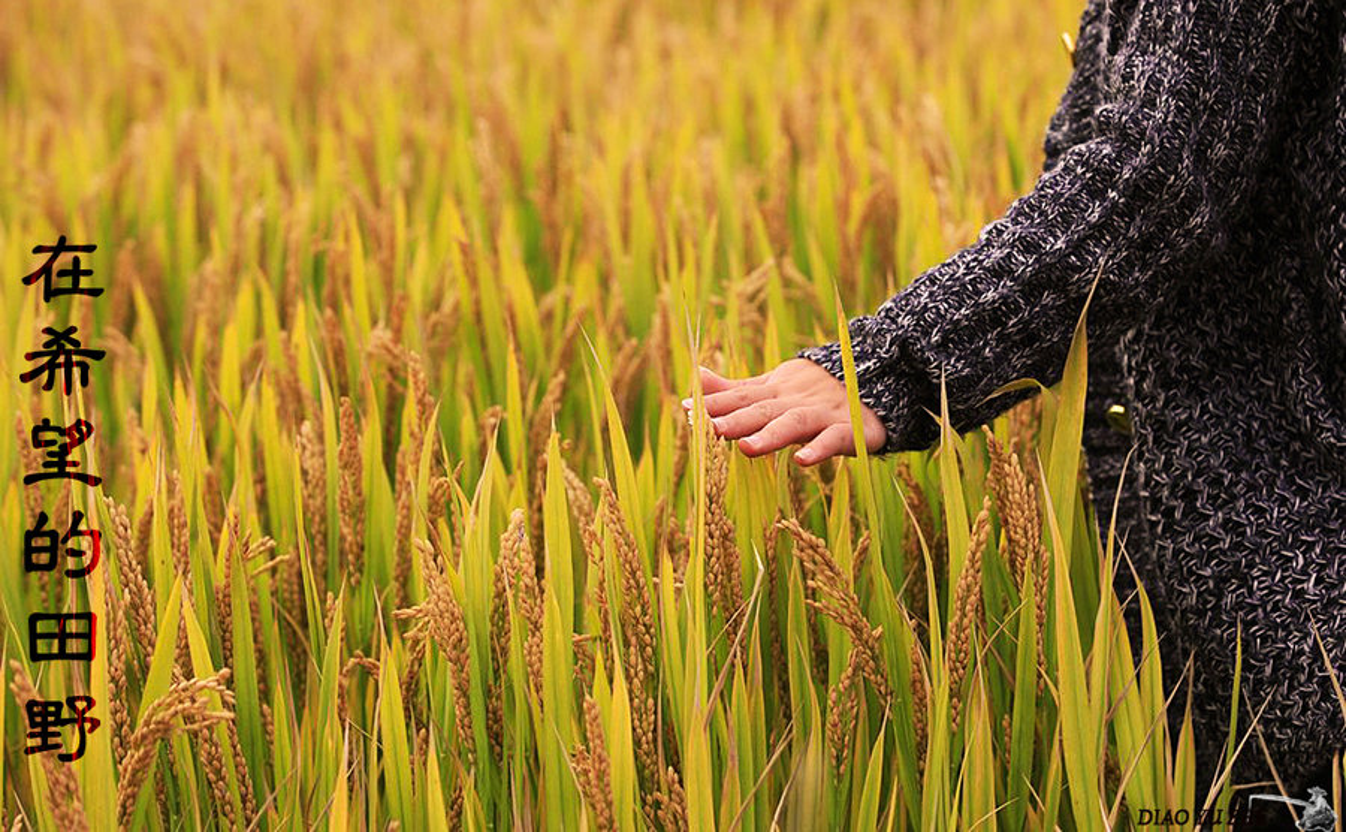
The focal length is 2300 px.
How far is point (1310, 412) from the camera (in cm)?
170.8
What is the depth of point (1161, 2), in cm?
169.3
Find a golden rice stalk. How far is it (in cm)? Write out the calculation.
Pixel: (636, 633)
Endpoints: (606, 481), (651, 786)
Apparent size = √((651 − 606)² + (786 − 481)²) = 308 px
Physical size ≈ 21.5 cm
Depth = focal length × physical size ÷ apparent size = 2300 × 21.5 ÷ 308 = 160.6 cm
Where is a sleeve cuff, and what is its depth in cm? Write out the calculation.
Pixel: (887, 386)
Endpoints: (836, 341), (936, 440)
Apparent size = √((936 − 836)² + (440 − 341)²) = 141 px
Physical size ≈ 10.4 cm
Depth = focal length × physical size ÷ apparent size = 2300 × 10.4 ÷ 141 = 169.6 cm
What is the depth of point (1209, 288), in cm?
176.4
